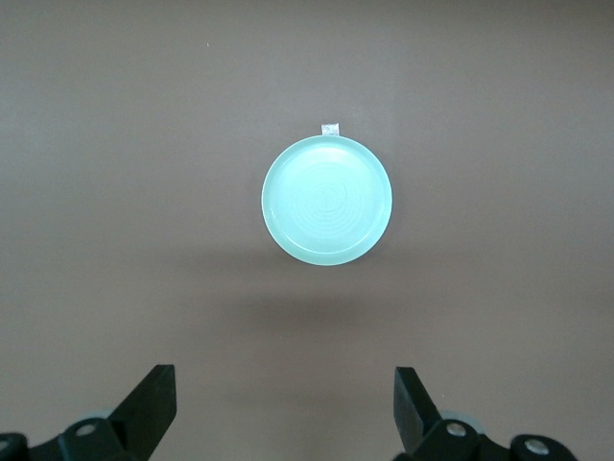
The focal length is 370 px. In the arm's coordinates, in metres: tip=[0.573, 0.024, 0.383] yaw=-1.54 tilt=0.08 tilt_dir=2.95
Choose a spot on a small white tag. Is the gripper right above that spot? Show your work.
Small white tag: pixel (330, 128)
Where the gripper would land: (308, 232)
Error right in the image ~ 0.034 m
Error up in the image ~ 0.148 m
Image right, in the arm's axes = (cos(yaw), sin(yaw)) = (cos(-1.54), sin(-1.54)) = (0.031, -1.000)
Image up, in the arm's axes = (-sin(yaw), cos(yaw)) = (1.000, 0.031)
Move = error right * image right + error up * image up = 0.034 * (0.031, -1.000) + 0.148 * (1.000, 0.031) = (0.149, -0.029) m
Target = tip + move = (0.573, 0.024) + (0.149, -0.029) = (0.722, -0.005) m
Length of the move = sqrt(0.149**2 + (-0.029)**2) = 0.152 m
Lined up (within 0.02 m)? 0.152 >= 0.02, so no
